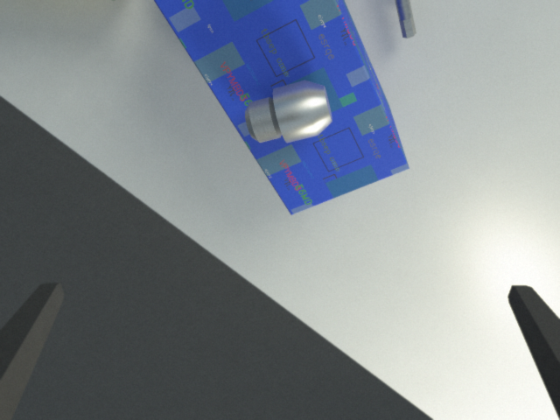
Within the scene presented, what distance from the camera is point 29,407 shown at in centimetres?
198.7

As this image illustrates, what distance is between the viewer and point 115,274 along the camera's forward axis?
1523 millimetres

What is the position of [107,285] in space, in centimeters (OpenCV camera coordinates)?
(-53.5, 23.4, 155.5)

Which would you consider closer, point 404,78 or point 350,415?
point 404,78

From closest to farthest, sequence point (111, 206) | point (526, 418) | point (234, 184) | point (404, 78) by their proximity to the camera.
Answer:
point (404, 78) < point (234, 184) < point (526, 418) < point (111, 206)

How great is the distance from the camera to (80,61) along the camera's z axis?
0.288 metres

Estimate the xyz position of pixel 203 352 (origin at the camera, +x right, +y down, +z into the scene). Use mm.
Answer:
(-265, 492, 1738)

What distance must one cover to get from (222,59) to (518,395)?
42.9 cm

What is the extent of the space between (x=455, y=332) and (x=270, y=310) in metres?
1.211

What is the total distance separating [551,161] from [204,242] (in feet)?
0.784

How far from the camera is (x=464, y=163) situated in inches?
12.58

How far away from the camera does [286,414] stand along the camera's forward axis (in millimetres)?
1955

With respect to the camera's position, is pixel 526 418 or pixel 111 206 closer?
pixel 526 418

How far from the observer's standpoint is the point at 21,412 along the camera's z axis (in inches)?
79.22

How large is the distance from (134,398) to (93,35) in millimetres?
1895

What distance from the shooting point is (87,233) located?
1.428 metres

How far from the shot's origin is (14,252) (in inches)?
58.38
